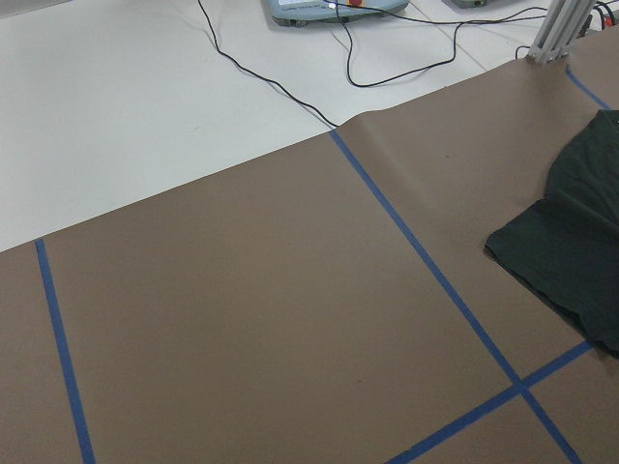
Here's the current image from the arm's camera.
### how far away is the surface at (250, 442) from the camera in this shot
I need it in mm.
Roughly 426 millimeters

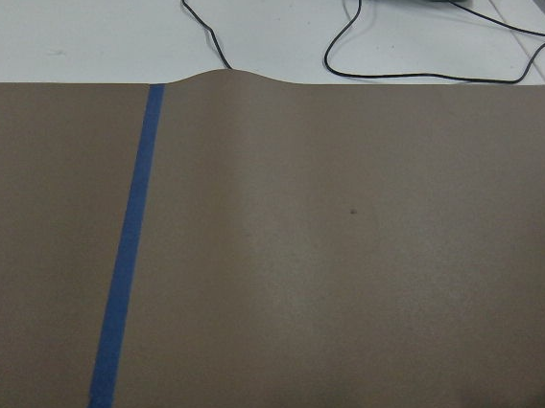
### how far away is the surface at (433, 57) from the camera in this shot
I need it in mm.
Roughly 538 millimeters

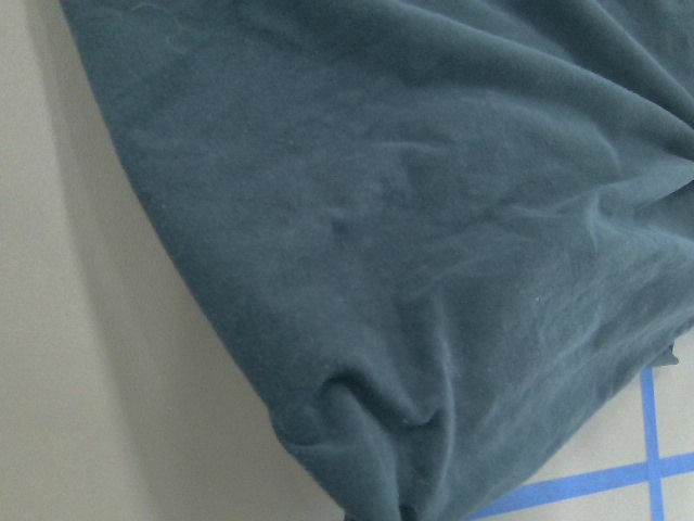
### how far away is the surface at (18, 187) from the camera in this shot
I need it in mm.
Roughly 160 millimeters

